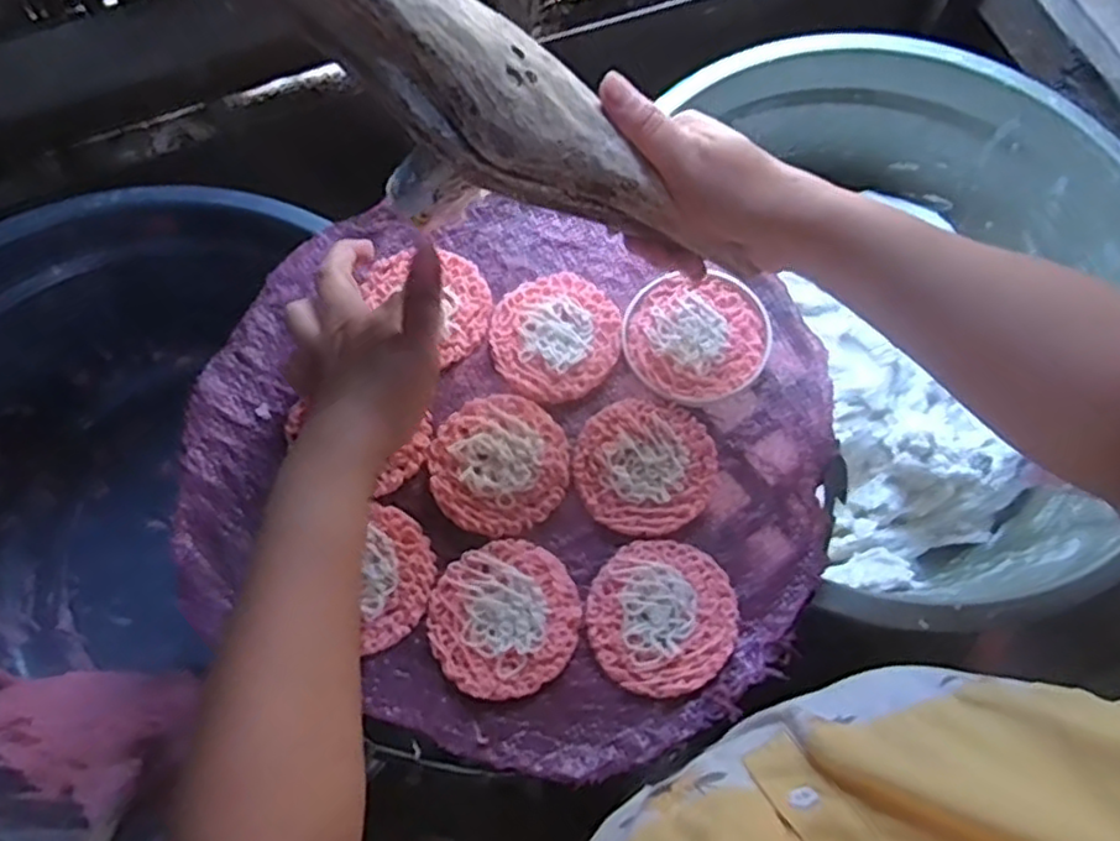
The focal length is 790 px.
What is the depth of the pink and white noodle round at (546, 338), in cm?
47.7
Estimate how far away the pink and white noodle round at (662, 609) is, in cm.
42.2
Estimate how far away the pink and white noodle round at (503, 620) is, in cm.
41.9
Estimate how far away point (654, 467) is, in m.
0.450
